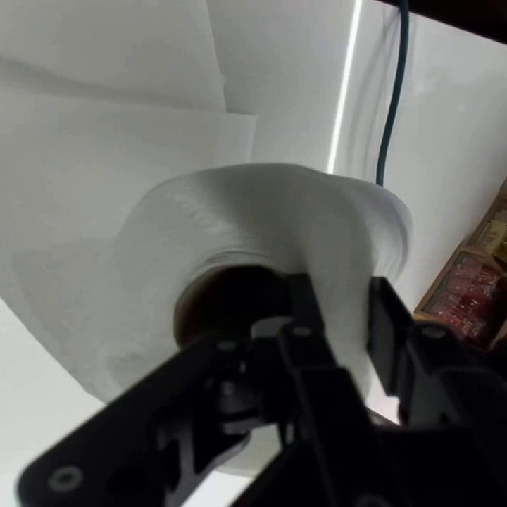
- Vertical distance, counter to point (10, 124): 0.00 metres.
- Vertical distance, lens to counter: 0.30 metres.
